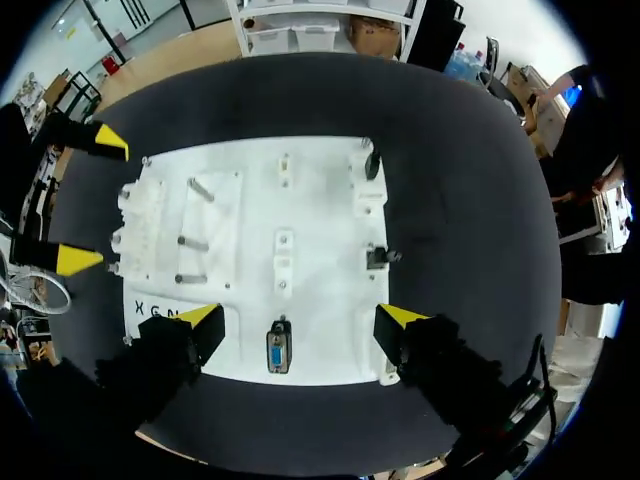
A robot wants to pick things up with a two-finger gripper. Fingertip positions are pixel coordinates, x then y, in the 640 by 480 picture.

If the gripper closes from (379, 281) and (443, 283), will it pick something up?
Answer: No

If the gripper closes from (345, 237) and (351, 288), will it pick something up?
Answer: No

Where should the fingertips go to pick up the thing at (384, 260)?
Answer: [[376, 237], [379, 281]]

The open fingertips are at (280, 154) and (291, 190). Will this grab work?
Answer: Yes

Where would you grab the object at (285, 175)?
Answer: [[270, 168], [303, 175]]

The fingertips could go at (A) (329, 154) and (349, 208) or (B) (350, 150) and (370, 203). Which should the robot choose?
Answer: B

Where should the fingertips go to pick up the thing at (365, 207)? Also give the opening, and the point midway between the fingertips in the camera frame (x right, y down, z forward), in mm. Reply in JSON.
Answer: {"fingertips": [[342, 175], [394, 177]], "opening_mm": 49, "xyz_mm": [54, -51, 178]}

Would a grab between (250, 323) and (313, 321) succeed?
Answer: Yes

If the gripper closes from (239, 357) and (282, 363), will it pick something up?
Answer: No

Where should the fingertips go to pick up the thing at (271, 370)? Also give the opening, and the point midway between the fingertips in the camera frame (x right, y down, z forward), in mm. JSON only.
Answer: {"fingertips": [[259, 340], [305, 341]], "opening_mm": 37, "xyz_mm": [-21, 88, 156]}

